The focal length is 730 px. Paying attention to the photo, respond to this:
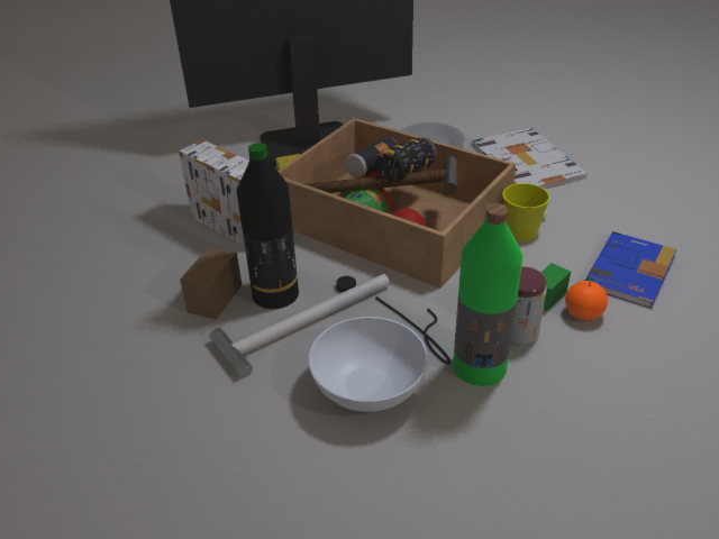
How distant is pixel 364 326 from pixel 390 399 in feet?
0.586

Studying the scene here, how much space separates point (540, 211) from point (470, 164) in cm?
19.7

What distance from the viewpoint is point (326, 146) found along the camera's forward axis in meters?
1.599

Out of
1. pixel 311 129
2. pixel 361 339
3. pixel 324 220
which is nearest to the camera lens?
pixel 361 339

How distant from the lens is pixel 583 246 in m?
1.464

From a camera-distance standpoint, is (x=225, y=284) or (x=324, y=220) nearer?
(x=225, y=284)

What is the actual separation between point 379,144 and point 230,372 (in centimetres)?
59.4

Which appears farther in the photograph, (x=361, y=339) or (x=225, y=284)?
(x=225, y=284)

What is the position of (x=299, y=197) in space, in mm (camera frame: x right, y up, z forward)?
(-121, 146, 1464)

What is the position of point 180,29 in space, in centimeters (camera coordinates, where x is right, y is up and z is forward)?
(-38.9, 52.0, 157.1)

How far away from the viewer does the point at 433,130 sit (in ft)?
6.066

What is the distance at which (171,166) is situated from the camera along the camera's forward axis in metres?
1.759

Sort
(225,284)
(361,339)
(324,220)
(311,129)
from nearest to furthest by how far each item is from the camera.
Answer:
(361,339), (225,284), (324,220), (311,129)

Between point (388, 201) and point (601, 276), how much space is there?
442 mm

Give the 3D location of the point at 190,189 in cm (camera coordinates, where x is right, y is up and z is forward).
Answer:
(-35.5, 16.9, 152.3)

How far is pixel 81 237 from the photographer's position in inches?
60.37

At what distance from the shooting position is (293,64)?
1.662 meters

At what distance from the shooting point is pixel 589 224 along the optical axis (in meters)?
1.525

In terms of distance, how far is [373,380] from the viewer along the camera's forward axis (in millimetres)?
1187

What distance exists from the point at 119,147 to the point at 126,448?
983mm

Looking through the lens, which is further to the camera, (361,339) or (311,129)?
(311,129)

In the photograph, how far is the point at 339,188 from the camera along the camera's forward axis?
4.877 feet

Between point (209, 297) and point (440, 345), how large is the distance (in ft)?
1.359
